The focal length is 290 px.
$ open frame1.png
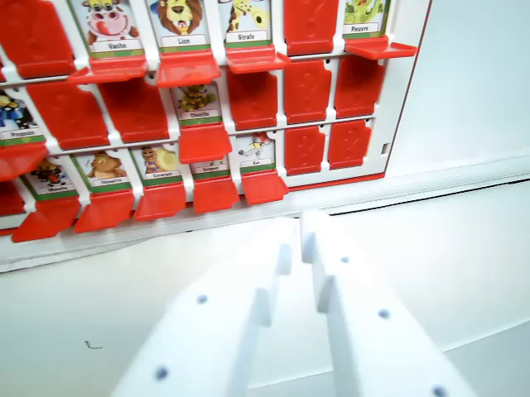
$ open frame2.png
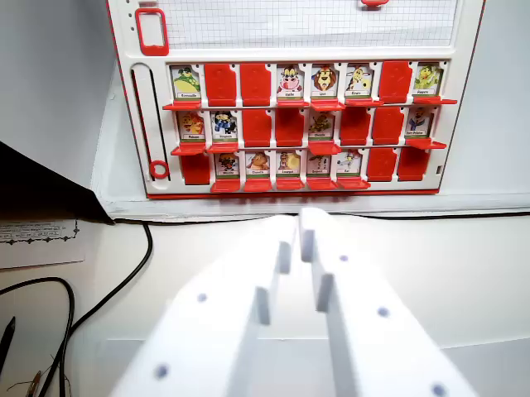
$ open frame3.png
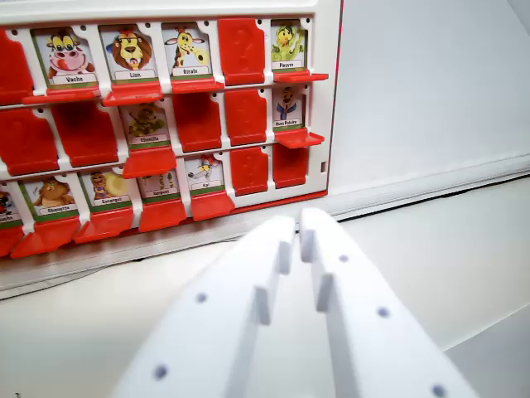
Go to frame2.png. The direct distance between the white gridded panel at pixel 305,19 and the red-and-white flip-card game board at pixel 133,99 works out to 16.8 centimeters.
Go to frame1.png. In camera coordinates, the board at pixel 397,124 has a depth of 19.4 centimeters.
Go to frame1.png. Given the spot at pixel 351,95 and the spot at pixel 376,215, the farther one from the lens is the spot at pixel 376,215.
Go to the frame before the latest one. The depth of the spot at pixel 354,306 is 6.0 centimeters.
